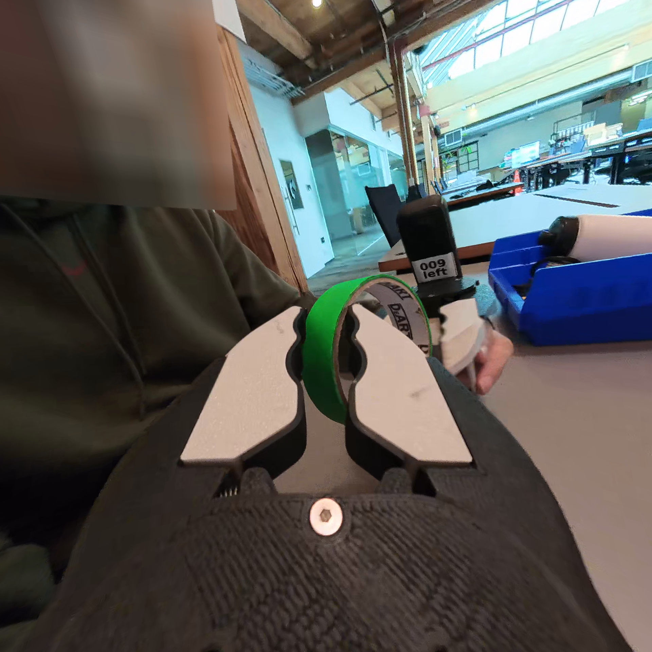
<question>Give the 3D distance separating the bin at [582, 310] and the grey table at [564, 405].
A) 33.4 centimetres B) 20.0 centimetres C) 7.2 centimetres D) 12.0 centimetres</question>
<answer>D</answer>
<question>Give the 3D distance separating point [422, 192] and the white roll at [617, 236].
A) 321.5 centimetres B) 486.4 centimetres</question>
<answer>A</answer>
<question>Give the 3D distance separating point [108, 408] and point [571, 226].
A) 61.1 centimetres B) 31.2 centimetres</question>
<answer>A</answer>
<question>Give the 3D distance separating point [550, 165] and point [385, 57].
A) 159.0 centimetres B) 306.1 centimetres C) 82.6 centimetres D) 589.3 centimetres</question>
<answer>B</answer>
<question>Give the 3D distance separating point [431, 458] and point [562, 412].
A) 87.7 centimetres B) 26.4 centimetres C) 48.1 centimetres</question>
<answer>B</answer>
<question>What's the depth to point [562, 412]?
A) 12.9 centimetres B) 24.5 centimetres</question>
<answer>B</answer>
